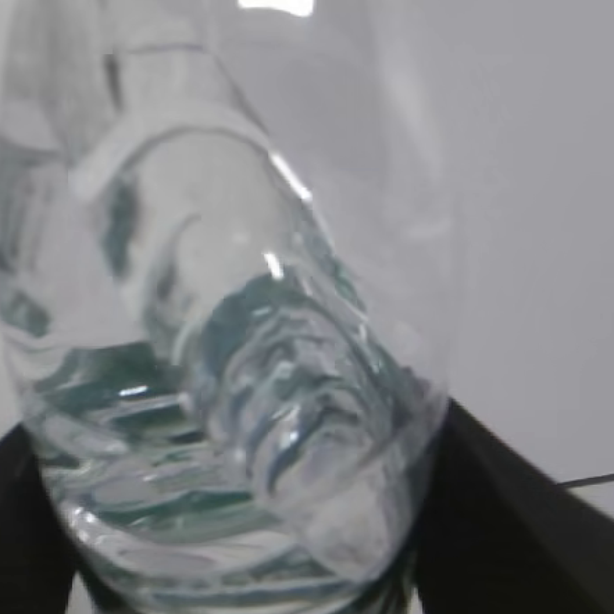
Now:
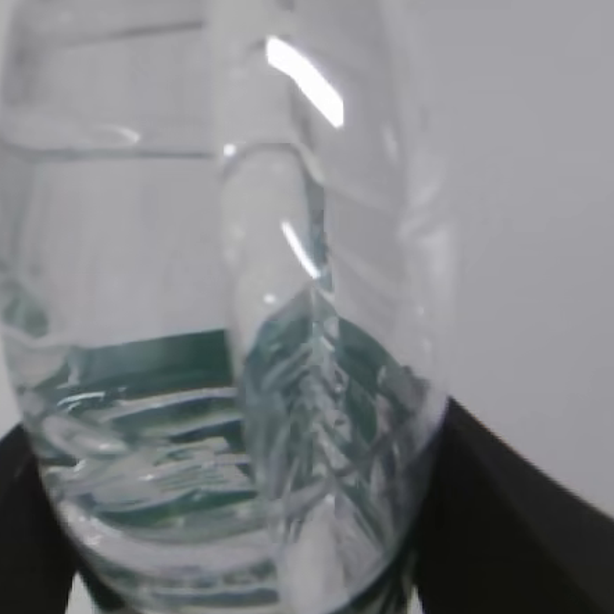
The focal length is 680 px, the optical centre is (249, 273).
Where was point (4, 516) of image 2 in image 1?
on the gripper
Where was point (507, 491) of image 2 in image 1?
on the gripper
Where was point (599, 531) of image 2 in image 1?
on the gripper
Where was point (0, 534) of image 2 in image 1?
on the gripper
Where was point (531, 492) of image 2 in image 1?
on the gripper
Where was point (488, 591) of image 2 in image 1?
on the gripper
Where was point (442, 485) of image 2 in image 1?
on the gripper
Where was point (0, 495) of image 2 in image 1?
on the gripper
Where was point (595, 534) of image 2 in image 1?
on the gripper
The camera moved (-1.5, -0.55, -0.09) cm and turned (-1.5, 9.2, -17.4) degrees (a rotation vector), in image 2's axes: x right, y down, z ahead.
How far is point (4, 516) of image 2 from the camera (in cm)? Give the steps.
Same point in image 1: it moves with the camera, so can't triangulate
Estimated depth ≈ 7.8 cm
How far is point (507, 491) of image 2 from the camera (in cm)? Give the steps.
Same point in image 1: it moves with the camera, so can't triangulate
Estimated depth ≈ 8.2 cm
